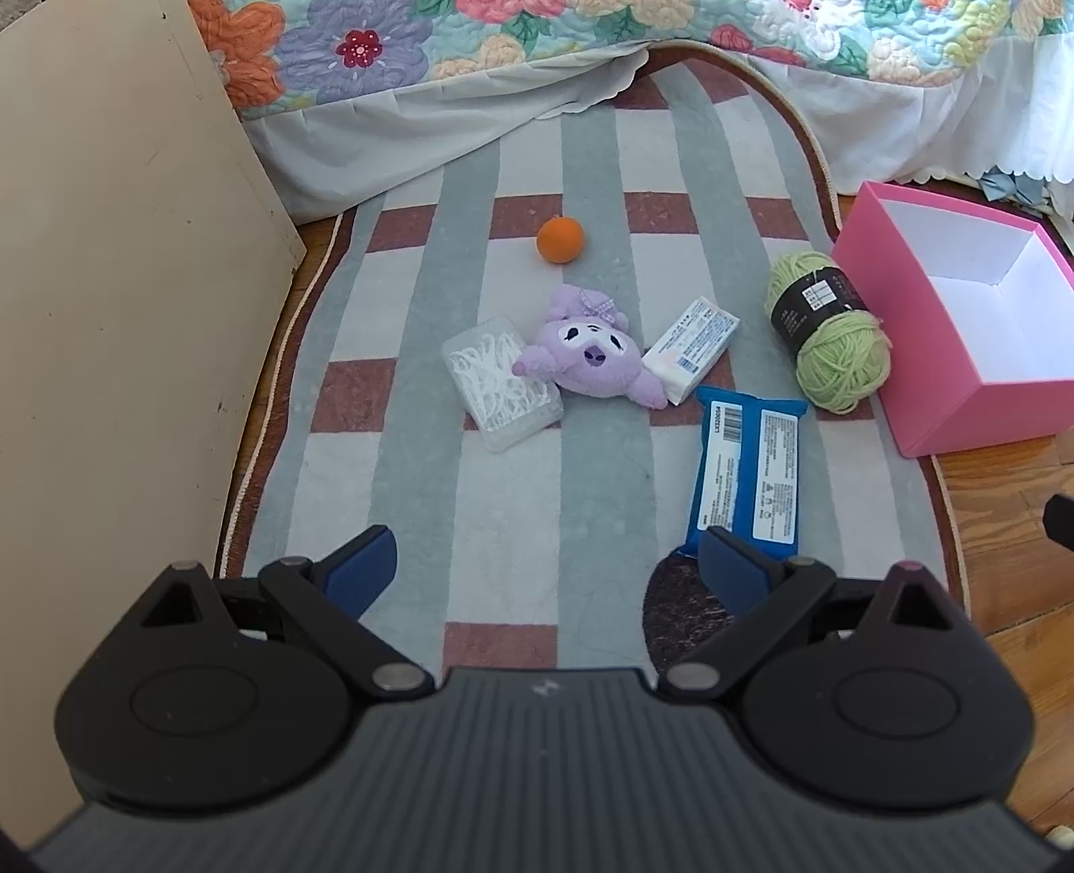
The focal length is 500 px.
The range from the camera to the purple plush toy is 33.9 cm.
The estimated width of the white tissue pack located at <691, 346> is 4.4 cm.
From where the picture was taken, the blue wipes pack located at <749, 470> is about 30.5 cm away.
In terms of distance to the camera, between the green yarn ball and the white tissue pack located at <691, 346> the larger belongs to the white tissue pack.
